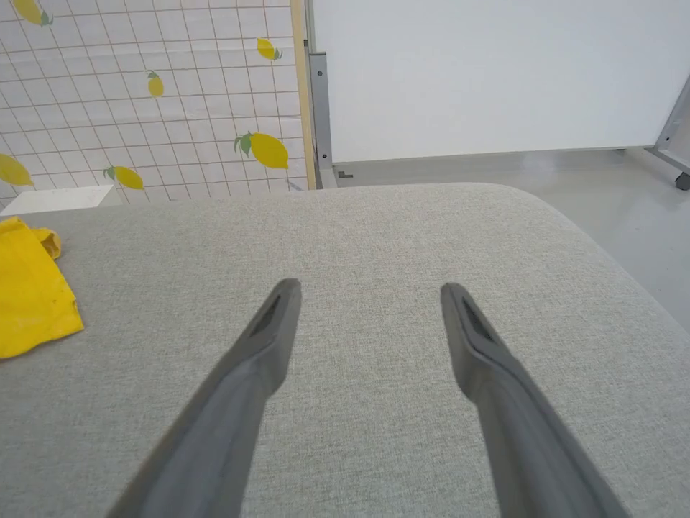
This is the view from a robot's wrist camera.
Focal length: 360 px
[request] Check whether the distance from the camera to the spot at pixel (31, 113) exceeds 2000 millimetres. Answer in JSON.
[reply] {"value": false}
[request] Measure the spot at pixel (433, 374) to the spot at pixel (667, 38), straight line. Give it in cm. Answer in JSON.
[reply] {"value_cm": 125.7}
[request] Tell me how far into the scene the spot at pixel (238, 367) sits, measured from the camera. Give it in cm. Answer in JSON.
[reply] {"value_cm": 7.5}
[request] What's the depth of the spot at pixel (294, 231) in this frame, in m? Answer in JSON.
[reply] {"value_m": 0.330}
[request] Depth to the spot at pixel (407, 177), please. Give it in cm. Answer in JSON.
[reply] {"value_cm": 106.5}
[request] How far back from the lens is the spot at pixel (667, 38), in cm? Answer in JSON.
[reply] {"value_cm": 88.4}
